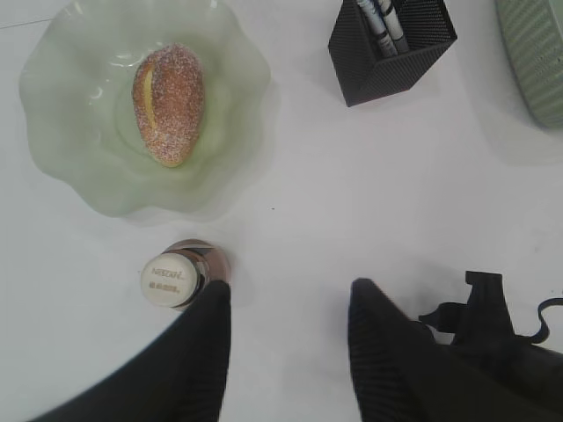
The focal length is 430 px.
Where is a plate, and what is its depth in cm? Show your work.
Pixel: (86, 144)
Opposite edges: (24, 108), (259, 108)
Apparent size = 259 - 24 = 235 px
Real size ≈ 20.4 cm
Distance = focal length · real size / apparent size = 430 · 20.4 / 235 = 37.3 cm
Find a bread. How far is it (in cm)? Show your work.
Pixel: (169, 92)
Opposite edges: (168, 47), (168, 166)
Apparent size = 166 - 47 = 119 px
Real size ≈ 11.0 cm
Distance = focal length · real size / apparent size = 430 · 11.0 / 119 = 39.7 cm
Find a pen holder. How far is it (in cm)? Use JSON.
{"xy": [368, 75], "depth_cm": 37.3}
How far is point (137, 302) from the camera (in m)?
0.416
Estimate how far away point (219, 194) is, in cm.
43.6
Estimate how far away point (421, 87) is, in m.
0.465
